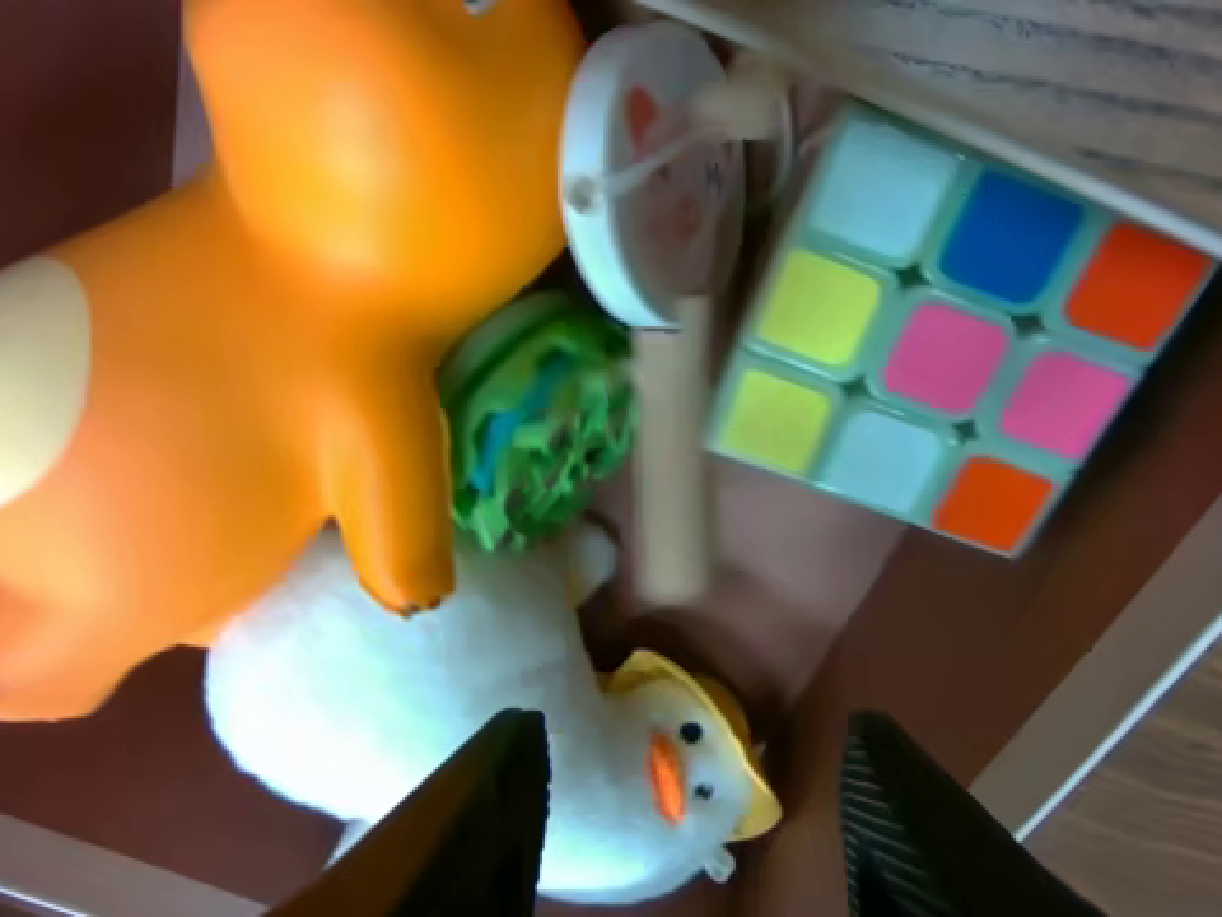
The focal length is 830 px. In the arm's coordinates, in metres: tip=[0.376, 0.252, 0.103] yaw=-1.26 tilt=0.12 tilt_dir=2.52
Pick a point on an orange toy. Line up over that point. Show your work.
Orange toy: at (166, 390)
Spot straight below the gripper: (725, 384)
Error right in the image ≈ -0.077 m
Error up in the image ≈ 0.027 m
Image right, in the arm's axes = (cos(yaw), sin(yaw)) = (cos(-1.26), sin(-1.26)) = (0.306, -0.952)
Image up, in the arm's axes = (-sin(yaw), cos(yaw)) = (0.952, 0.306)
Move = error right × image right + error up × image up = -0.077 × (0.306, -0.952) + 0.027 × (0.952, 0.306) = (0.002, 0.082) m
New position = tip + move = (0.376, 0.252) + (0.002, 0.082) = (0.378, 0.334) m
Distance to move = √(0.002² + 0.082²) = 0.082 m
Lined up to begin with (within 0.02 m)? 0.082 ≥ 0.02, so no
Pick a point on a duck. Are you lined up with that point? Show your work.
Duck: at (355, 691)
Spot straight below the gripper: (725, 384)
Error right in the image ≈ -0.065 m
Error up in the image ≈ -0.037 m
Image right, in the arm's axes = (cos(yaw), sin(yaw)) = (cos(-1.26), sin(-1.26)) = (0.306, -0.952)
Image up, in the arm's axes = (-sin(yaw), cos(yaw)) = (0.952, 0.306)
Move = error right × image right + error up × image up = -0.065 × (0.306, -0.952) + (-0.037) × (0.952, 0.306) = (-0.055, 0.051) m
New position = tip + move = (0.376, 0.252) + (-0.055, 0.051) = (0.321, 0.303) m
Distance to move = √((-0.055)² + 0.051²) = 0.075 m
Lined up (within 0.02 m)? 0.075 ≥ 0.02, so no
